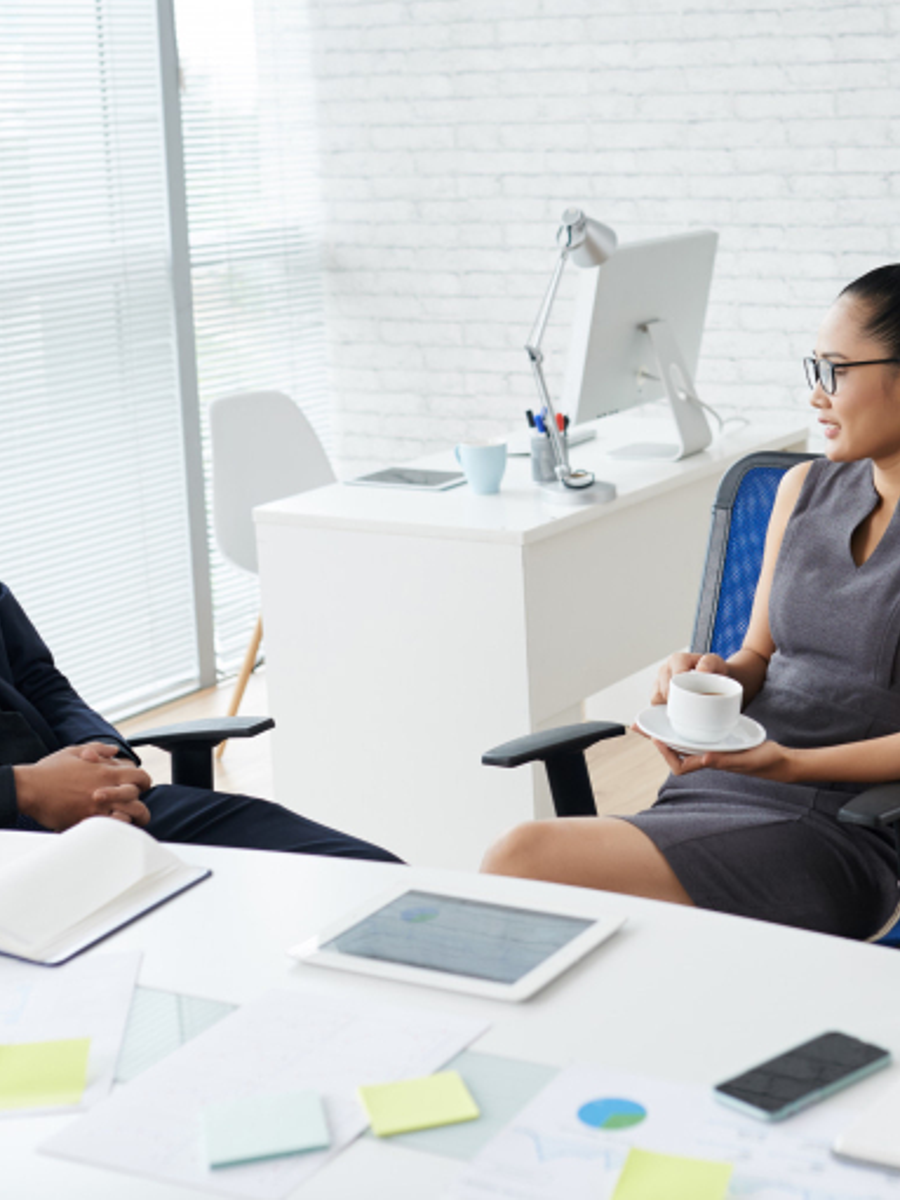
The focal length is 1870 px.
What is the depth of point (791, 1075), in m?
1.359
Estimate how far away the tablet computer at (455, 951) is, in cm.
161.8
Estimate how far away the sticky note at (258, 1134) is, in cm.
131.8
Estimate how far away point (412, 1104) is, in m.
1.346
